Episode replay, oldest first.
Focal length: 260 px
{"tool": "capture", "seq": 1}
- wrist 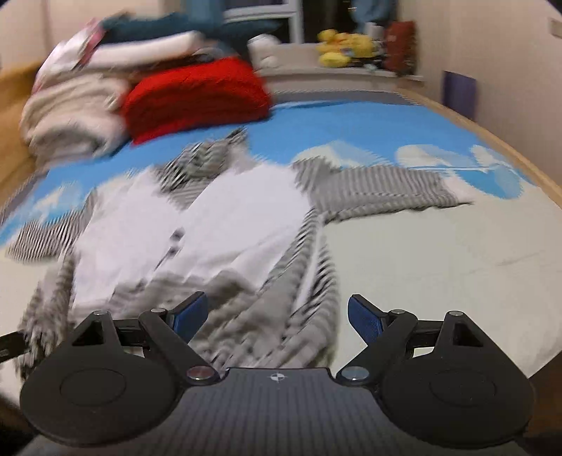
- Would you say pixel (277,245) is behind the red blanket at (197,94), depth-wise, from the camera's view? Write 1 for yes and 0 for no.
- 0
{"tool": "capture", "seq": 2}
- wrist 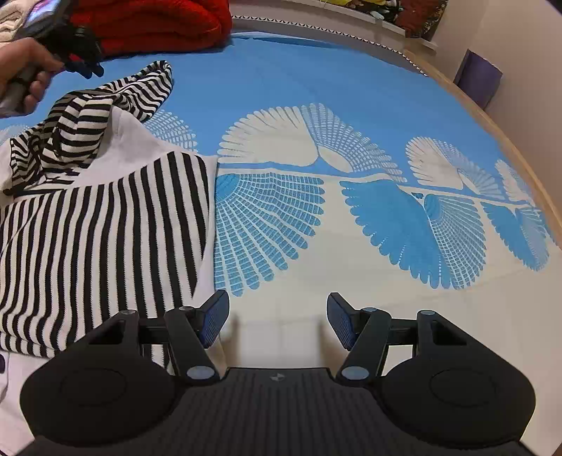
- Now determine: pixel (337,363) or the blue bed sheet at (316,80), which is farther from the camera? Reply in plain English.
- Between pixel (337,363) and the blue bed sheet at (316,80), the one lying at greater depth is the blue bed sheet at (316,80).
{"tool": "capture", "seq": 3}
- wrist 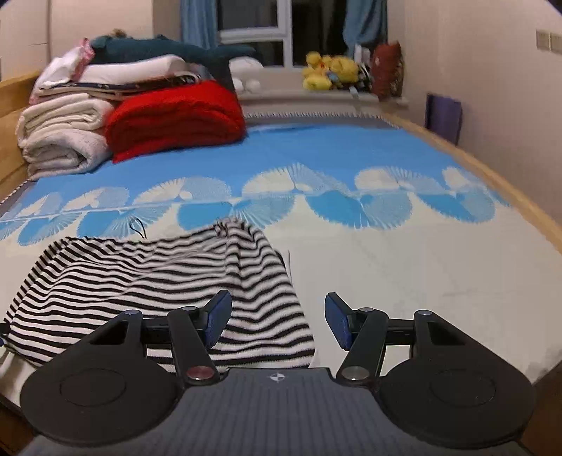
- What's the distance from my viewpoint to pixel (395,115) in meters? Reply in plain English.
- The distance between the camera and pixel (395,115) comes out to 1.36 metres.
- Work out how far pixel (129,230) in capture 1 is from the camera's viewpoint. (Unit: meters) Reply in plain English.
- Pixel (129,230) in capture 1 has a depth from the camera of 0.50 metres.
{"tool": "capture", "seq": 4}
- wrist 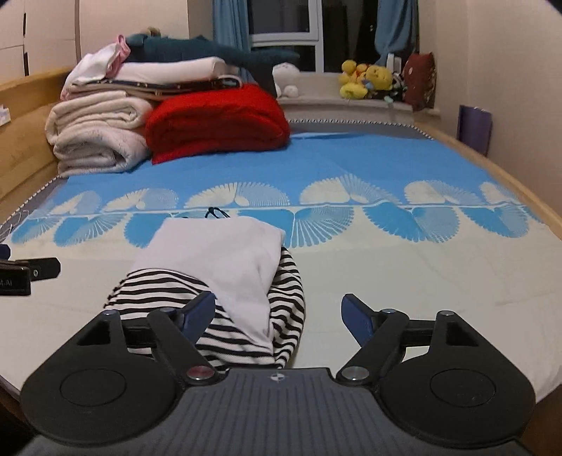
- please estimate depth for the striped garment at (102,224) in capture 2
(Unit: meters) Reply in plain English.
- The striped garment at (102,224) in capture 2 has a depth from the camera of 0.21 metres.
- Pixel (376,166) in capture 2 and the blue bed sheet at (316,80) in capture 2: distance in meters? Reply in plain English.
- The blue bed sheet at (316,80) in capture 2 lies at a distance from pixel (376,166) in capture 2 of about 0.28 metres.
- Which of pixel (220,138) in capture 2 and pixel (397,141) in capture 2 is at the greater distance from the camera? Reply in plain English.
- Of the two, pixel (220,138) in capture 2 and pixel (397,141) in capture 2, the farther is pixel (397,141) in capture 2.
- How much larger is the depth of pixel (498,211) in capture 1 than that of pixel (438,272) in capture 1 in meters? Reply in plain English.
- Pixel (498,211) in capture 1 sits deeper in the scene than pixel (438,272) in capture 1, by 0.09 metres.
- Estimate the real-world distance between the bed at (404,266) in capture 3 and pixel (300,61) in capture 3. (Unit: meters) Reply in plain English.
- The bed at (404,266) in capture 3 and pixel (300,61) in capture 3 sit about 2.19 metres from each other.
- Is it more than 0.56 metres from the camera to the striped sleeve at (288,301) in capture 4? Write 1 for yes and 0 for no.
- 0
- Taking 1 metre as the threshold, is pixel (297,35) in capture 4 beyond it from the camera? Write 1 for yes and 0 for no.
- 1
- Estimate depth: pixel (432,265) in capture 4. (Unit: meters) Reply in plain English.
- The camera depth at pixel (432,265) in capture 4 is 0.43 metres.
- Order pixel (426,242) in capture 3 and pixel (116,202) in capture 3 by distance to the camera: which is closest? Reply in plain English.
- When pixel (426,242) in capture 3 and pixel (116,202) in capture 3 are compared by distance to the camera, the closer is pixel (426,242) in capture 3.
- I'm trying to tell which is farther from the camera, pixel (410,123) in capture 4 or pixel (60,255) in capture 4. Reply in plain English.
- Seen from the camera, of pixel (410,123) in capture 4 and pixel (60,255) in capture 4 the further one is pixel (410,123) in capture 4.
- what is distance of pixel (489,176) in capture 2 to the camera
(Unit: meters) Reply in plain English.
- The camera is separated from pixel (489,176) in capture 2 by 0.44 metres.
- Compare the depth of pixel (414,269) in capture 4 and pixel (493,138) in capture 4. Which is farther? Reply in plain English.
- From the camera's viewpoint, the farther of pixel (414,269) in capture 4 and pixel (493,138) in capture 4 is pixel (493,138) in capture 4.
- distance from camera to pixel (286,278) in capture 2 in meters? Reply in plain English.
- The distance between the lens and pixel (286,278) in capture 2 is 0.23 metres.
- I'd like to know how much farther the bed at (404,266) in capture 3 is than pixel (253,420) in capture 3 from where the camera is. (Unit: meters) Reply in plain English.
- The depth gap between pixel (253,420) in capture 3 and the farther bed at (404,266) in capture 3 is 0.37 metres.
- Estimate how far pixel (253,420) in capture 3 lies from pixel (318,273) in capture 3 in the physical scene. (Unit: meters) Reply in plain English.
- The Euclidean distance from pixel (318,273) in capture 3 to pixel (253,420) in capture 3 measures 0.37 metres.
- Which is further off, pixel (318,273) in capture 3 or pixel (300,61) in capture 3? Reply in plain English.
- Comparing pixel (318,273) in capture 3 with pixel (300,61) in capture 3, the object at greater depth is pixel (300,61) in capture 3.
